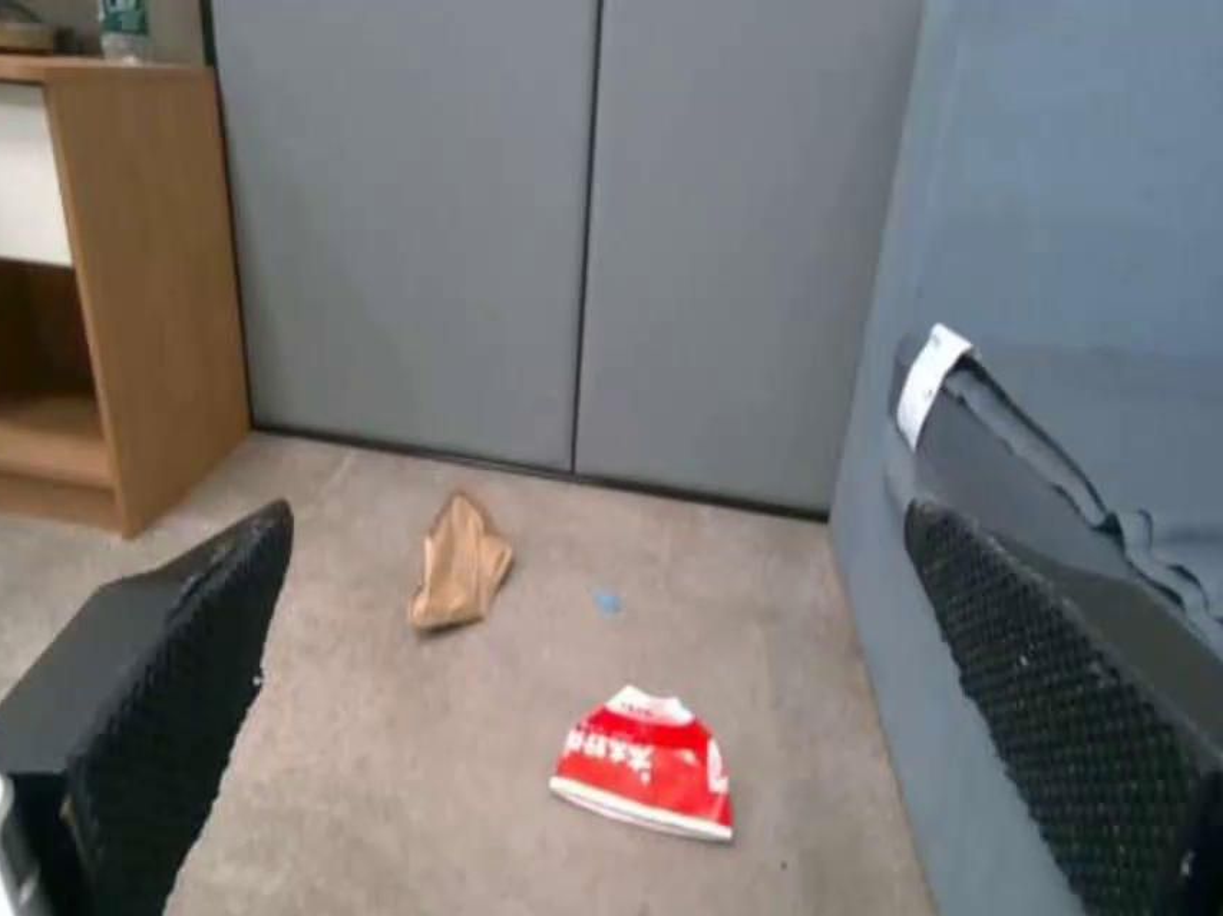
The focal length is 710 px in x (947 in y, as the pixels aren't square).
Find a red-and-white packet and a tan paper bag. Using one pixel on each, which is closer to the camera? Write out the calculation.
Red-and-white packet: pixel (645, 761), depth ≈ 68.0 cm
Tan paper bag: pixel (460, 564), depth ≈ 93.1 cm
Depths: 68.0 < 93.1
Closer to the camera: red-and-white packet
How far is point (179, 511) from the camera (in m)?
1.034
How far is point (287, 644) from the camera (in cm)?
82.3
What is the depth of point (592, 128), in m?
1.022
